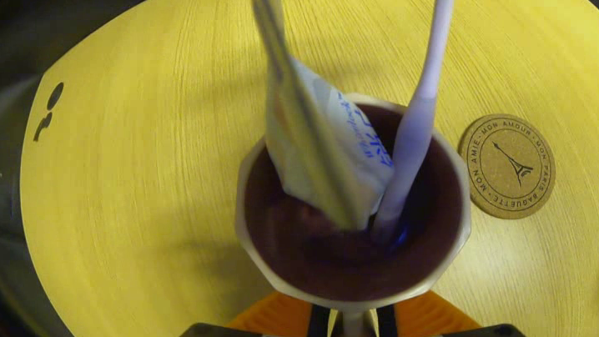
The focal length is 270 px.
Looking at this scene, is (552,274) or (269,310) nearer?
(269,310)

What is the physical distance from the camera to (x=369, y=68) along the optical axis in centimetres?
20.7

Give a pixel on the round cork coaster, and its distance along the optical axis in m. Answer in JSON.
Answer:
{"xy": [507, 166], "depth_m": 0.170}

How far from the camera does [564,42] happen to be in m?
0.175

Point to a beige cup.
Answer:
(315, 259)

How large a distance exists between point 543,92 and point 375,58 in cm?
18.1

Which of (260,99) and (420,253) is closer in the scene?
(420,253)

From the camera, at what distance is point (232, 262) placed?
0.642 ft

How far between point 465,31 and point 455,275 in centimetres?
26.5

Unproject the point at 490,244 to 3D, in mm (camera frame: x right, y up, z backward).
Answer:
(144, -72, -162)

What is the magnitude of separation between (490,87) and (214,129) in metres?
0.250

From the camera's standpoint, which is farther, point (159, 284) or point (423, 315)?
point (159, 284)

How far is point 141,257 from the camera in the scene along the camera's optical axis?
21.1cm

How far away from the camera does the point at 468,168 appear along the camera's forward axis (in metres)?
0.177

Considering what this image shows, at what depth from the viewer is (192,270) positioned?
0.657ft

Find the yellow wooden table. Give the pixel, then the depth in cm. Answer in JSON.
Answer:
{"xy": [157, 138], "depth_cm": 23.1}

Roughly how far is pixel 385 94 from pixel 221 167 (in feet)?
0.488

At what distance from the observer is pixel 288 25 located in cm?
23.3

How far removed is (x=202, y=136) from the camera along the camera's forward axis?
22.2 centimetres

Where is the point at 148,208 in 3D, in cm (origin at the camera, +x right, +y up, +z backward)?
(-14.3, -4.3, -21.8)

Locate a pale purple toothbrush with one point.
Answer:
(430, 55)

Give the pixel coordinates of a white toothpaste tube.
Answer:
(315, 147)
